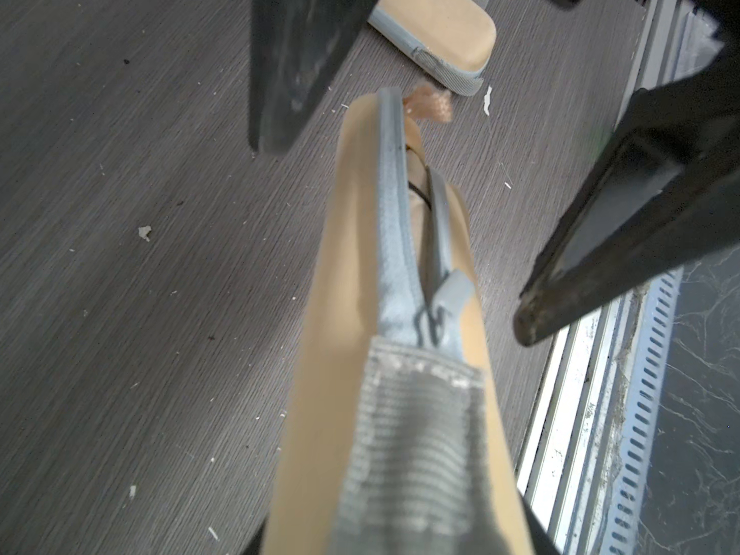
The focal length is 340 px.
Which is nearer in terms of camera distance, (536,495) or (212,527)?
(212,527)

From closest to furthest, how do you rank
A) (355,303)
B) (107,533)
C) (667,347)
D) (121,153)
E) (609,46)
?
(355,303) < (107,533) < (121,153) < (667,347) < (609,46)

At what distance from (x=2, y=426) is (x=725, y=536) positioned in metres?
0.589

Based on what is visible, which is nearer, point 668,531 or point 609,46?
point 668,531

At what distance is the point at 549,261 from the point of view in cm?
8.7

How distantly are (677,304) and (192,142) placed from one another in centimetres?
49.9

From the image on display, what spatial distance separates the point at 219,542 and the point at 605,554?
31.0 cm

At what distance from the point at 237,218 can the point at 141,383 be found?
12.5 cm

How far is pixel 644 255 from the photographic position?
0.059 metres

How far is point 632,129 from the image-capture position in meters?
0.083

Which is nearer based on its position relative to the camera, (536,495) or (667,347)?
(536,495)

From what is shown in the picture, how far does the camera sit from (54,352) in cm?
23.9

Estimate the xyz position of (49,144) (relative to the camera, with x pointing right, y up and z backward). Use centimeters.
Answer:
(-22.9, 9.0, -26.0)

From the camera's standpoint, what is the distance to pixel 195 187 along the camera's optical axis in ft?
0.898

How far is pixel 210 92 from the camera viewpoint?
0.949ft

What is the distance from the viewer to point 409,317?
7.1 cm

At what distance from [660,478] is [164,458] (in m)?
0.421

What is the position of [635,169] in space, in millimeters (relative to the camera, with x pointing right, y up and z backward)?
(70, 27, -84)

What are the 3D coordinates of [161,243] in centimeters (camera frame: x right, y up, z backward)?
(-15.3, 2.4, -26.2)

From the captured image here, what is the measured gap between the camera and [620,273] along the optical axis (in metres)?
0.065

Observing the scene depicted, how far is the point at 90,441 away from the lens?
234 millimetres

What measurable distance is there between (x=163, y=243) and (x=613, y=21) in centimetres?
56.8

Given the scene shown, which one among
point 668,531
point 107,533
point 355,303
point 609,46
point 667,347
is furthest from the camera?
point 609,46
